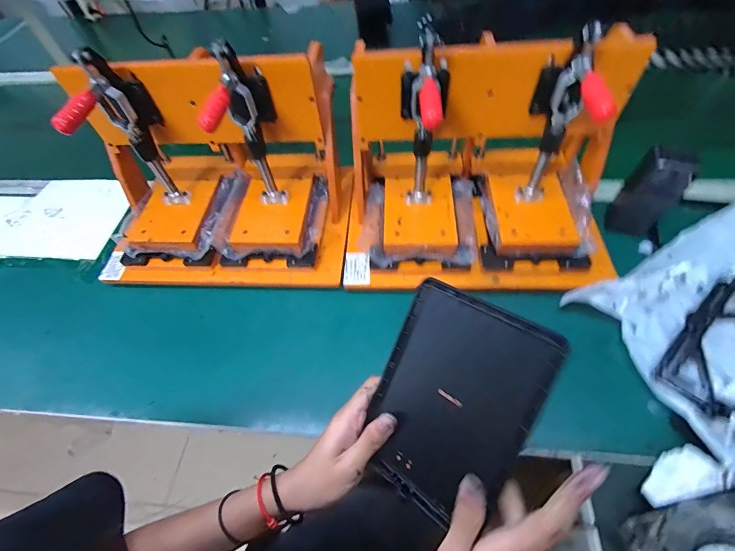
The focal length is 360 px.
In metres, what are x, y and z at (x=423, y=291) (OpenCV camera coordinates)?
(0.047, 0.013, 0.299)

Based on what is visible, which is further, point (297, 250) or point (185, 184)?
point (185, 184)

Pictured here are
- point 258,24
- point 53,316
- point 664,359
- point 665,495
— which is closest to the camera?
point 665,495

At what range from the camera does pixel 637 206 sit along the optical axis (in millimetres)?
503

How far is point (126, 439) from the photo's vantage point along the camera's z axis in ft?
4.03

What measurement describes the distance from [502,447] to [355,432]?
0.12m

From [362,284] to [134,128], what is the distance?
36.9 cm

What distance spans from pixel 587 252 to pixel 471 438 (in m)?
0.36

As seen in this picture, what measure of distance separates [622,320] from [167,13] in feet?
4.77

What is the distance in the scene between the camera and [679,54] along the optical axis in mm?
833

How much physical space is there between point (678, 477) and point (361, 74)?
1.782 feet

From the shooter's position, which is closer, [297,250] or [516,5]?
[297,250]

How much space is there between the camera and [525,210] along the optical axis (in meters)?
0.52

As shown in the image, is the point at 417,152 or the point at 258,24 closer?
the point at 417,152

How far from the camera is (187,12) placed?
3.845ft

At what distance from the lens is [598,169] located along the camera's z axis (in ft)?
1.65

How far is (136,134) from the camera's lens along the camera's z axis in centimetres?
47.6

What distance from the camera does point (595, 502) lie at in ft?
1.17

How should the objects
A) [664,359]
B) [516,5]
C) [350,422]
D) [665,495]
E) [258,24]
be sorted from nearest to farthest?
[350,422]
[665,495]
[664,359]
[516,5]
[258,24]

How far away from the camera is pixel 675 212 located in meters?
0.54

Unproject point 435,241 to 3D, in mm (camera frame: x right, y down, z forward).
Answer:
(96, -48, 500)

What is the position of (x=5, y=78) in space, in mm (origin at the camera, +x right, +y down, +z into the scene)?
(-1127, -614, 1105)

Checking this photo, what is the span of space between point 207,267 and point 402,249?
0.30 metres
